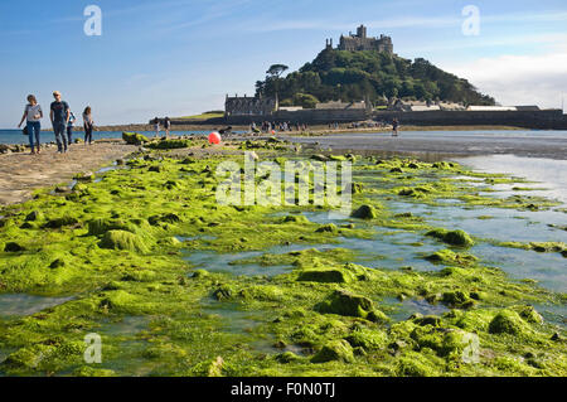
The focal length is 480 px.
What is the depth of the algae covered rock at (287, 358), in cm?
378.8
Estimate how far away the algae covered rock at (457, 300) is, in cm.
520.7
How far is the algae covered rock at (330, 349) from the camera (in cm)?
378.9
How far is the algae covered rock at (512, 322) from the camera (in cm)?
444.5
